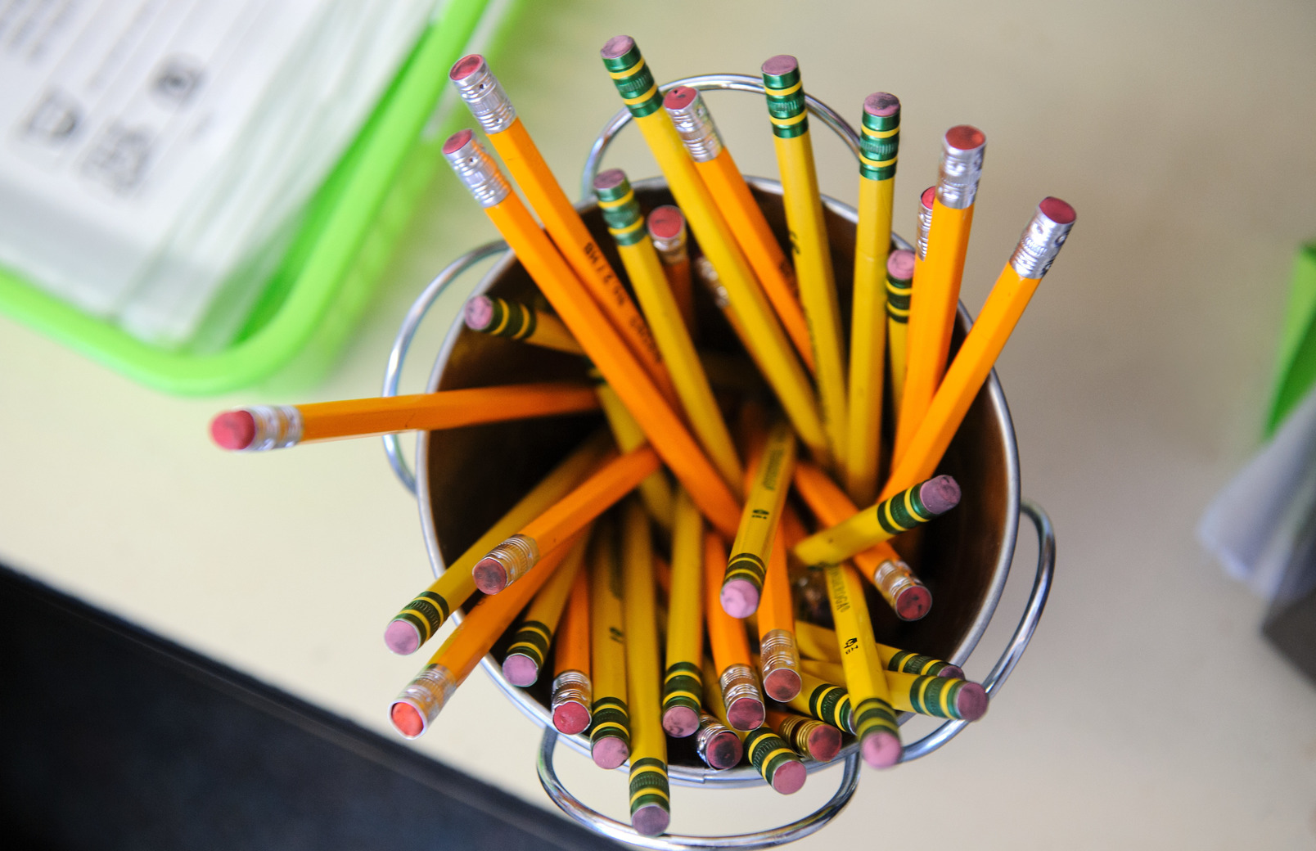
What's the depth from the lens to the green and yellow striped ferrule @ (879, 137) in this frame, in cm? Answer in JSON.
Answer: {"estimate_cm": 19.8}
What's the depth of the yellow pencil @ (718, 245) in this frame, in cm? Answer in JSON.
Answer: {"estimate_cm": 23.0}
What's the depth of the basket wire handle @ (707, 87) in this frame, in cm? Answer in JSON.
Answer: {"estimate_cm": 24.5}
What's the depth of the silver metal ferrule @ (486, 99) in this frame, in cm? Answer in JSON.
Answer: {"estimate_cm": 20.2}
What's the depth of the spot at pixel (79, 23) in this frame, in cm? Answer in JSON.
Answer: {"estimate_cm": 33.2}
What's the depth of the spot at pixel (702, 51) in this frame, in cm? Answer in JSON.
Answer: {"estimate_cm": 33.2}
